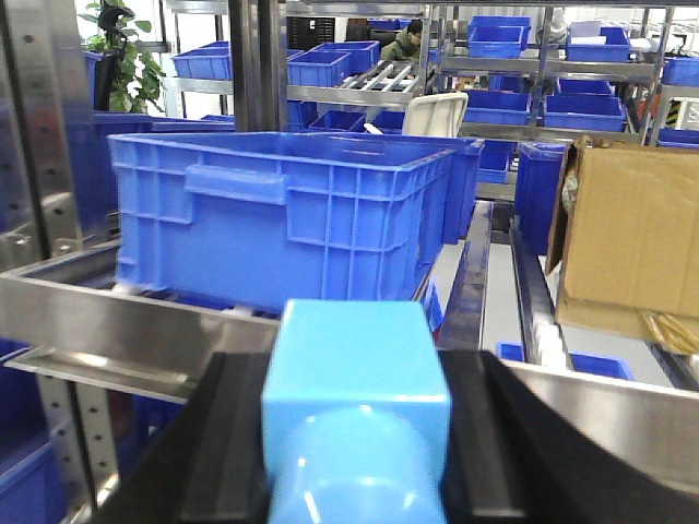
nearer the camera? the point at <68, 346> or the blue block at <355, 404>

the blue block at <355, 404>

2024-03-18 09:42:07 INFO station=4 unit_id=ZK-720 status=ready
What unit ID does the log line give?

ZK-720

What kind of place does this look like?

It looks like a warehouse or workshop with metal racks holding many blue bins.

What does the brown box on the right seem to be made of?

It seems to be made of cardboard.

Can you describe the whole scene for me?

A light blue object is close to the camera, between the dark jaws of a gripper. Behind it are a large blue bin, metal rails and a brown box on the right. Farther back there are shelves of blue bins, a green plant and a person.

